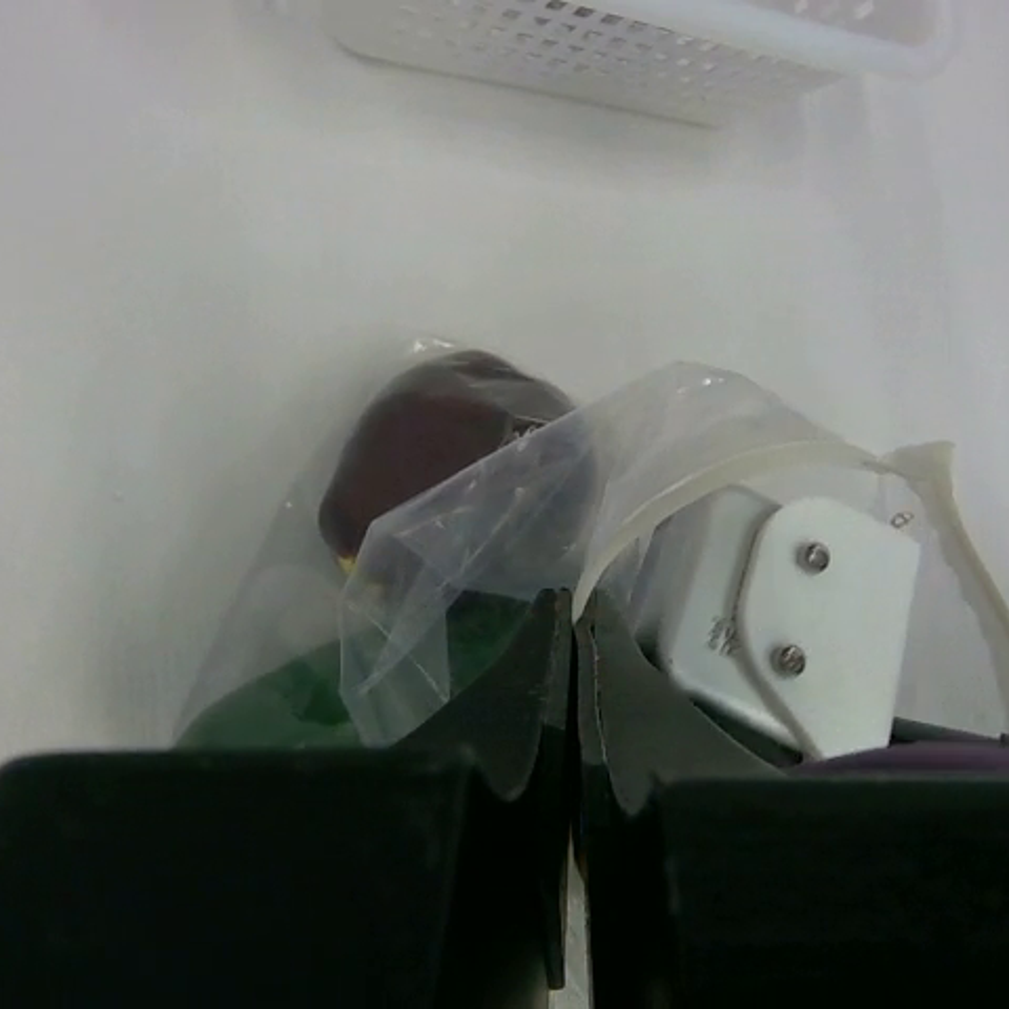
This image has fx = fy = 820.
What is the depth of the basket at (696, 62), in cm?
31.6
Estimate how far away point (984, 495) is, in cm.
43.9
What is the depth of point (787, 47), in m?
0.277
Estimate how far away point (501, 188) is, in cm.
33.4
